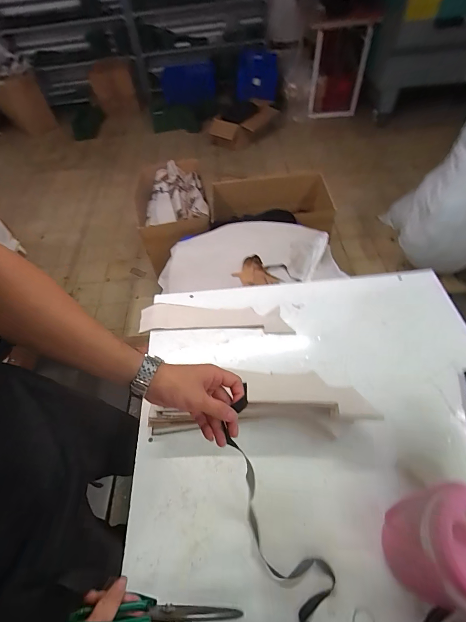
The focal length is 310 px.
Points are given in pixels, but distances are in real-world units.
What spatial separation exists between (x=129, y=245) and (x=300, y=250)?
1427 millimetres

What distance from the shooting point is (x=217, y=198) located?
1.847 meters

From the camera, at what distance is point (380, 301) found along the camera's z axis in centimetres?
88.7

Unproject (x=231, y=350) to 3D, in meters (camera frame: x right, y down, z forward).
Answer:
(-0.005, 0.108, 0.851)

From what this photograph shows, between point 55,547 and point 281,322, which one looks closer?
point 55,547

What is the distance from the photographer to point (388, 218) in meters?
2.126

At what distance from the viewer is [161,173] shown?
1908 mm

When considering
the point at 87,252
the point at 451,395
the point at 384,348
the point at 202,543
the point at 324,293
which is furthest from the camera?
the point at 87,252

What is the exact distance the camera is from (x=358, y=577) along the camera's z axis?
53.1 cm

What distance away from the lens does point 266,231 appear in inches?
51.32

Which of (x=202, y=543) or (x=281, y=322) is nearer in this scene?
(x=202, y=543)

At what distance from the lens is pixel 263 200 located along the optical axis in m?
1.782

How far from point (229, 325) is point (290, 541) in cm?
50.2

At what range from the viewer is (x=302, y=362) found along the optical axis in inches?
32.48

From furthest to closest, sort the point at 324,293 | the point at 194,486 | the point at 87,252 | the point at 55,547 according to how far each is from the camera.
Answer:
the point at 87,252
the point at 324,293
the point at 194,486
the point at 55,547

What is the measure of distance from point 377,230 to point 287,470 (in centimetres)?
194.1

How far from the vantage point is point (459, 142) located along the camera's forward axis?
1.584 metres

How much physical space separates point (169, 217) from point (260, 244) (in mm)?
761

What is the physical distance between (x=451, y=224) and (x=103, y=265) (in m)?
2.092

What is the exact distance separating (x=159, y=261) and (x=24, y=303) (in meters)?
1.285

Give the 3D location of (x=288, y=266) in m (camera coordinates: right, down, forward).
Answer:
(0.216, -0.176, 1.245)

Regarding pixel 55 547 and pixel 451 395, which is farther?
pixel 451 395

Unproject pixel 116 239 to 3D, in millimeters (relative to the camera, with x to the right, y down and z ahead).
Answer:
(-854, -525, 2259)
